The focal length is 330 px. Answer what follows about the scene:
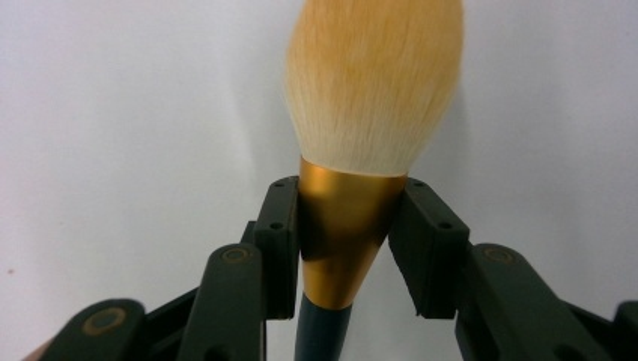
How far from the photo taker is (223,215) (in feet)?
0.444

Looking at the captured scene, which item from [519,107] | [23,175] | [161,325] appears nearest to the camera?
[161,325]

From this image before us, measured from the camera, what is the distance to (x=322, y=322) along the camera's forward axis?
0.101 metres

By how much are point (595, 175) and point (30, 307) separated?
24.4 cm

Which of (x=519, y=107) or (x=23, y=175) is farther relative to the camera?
(x=23, y=175)

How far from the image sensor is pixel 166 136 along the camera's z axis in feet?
0.437

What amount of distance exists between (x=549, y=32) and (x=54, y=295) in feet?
0.756

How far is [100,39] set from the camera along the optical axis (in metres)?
0.131

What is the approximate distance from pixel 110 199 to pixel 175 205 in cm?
2.9

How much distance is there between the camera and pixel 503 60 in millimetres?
119

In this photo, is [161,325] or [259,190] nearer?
[161,325]

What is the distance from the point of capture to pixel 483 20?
11.8 centimetres

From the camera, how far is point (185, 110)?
0.131 meters

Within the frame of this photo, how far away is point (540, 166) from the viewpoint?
12.2 centimetres

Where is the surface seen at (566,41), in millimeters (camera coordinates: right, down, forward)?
(89, -50, 116)

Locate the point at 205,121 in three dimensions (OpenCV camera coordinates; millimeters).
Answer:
(-46, -24, 131)

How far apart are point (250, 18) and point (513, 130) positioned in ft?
0.355
